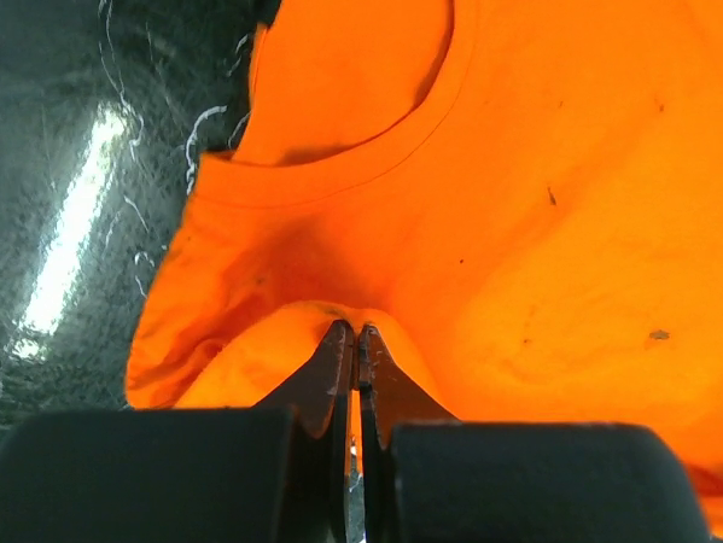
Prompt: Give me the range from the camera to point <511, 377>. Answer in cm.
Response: about 29.1 cm

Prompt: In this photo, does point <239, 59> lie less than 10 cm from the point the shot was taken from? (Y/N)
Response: N

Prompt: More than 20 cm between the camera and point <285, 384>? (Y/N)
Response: N

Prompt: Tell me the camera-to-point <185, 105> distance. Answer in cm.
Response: about 19.6 cm

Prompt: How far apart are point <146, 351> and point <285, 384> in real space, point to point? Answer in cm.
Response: about 13.8 cm

